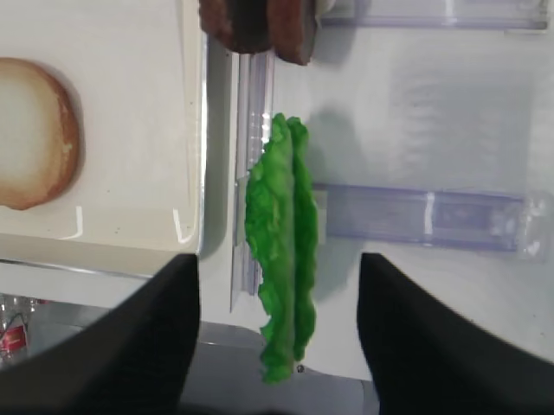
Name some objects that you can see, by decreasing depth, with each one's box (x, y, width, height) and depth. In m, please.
white tray: [0, 0, 207, 274], 0.271 m
toy bread slice: [0, 58, 79, 152], 0.268 m
green toy lettuce: [245, 114, 73, 269], 0.163 m

